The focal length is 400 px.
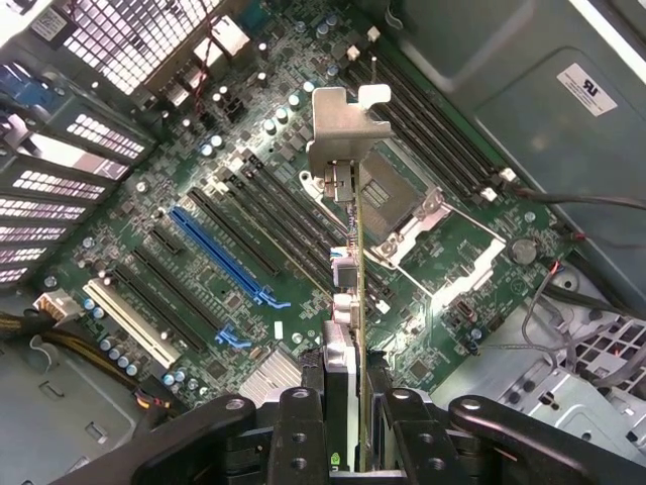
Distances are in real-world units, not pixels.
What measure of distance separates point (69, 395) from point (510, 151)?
349mm

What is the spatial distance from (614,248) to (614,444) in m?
0.134

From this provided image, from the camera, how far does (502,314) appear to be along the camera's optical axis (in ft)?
1.021

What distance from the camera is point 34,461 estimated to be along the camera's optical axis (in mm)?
203

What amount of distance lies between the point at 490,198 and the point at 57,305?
0.319 m

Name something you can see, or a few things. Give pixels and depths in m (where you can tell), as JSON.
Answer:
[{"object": "CPU socket", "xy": [418, 217], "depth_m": 0.301}, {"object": "metal end bracket", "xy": [347, 125]}, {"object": "gpu", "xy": [353, 302]}]

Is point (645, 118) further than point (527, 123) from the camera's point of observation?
No

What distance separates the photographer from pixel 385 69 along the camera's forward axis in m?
0.300

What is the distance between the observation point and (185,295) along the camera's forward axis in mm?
300

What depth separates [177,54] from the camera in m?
0.265

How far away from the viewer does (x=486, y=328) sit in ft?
1.019

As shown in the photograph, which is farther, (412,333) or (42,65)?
(412,333)

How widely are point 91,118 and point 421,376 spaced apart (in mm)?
282

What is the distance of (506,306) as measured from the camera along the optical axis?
312 millimetres

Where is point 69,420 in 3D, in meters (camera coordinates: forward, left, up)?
(0.238, 0.153, -0.105)

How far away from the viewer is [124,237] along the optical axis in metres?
0.300

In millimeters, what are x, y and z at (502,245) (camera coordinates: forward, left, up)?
(261, -119, 2)

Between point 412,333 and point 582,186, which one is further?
point 412,333
